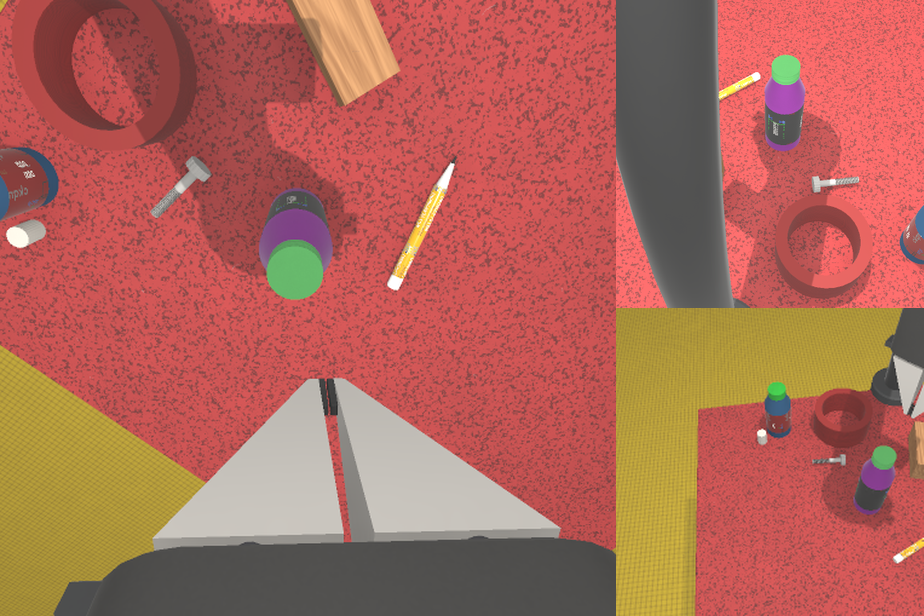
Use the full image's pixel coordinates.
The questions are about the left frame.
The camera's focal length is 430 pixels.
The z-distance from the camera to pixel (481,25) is 296 millimetres.
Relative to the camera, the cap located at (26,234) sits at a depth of 328 millimetres.
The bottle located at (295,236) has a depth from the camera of 237 millimetres.
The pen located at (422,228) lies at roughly 345 millimetres from the camera.
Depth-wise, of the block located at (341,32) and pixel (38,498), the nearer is the block located at (341,32).
